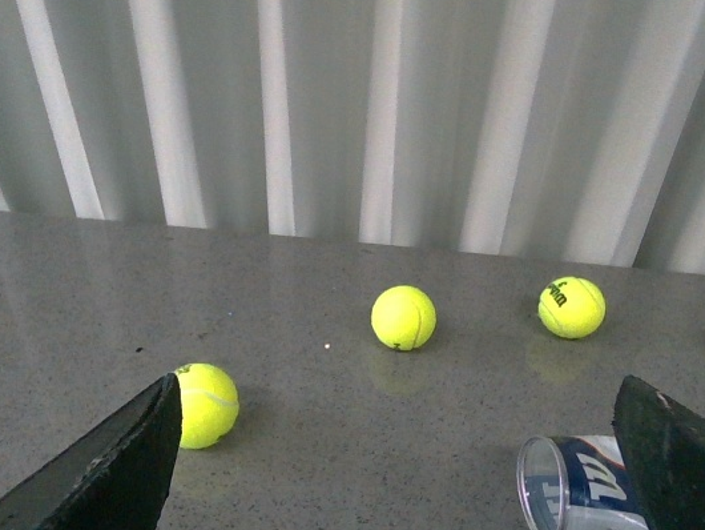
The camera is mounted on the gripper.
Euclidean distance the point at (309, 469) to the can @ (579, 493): 19.7 cm.
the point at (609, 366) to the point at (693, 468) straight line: 52.7 cm.
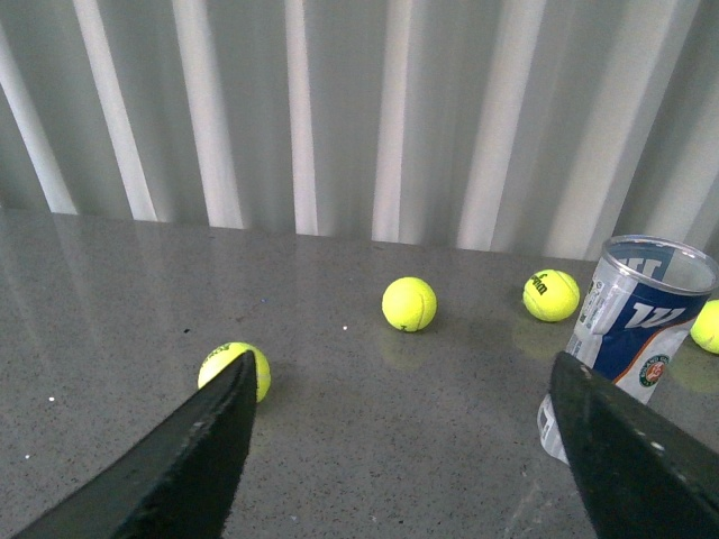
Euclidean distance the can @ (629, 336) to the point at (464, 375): 20.4 cm.
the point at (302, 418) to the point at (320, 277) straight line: 26.5 cm.
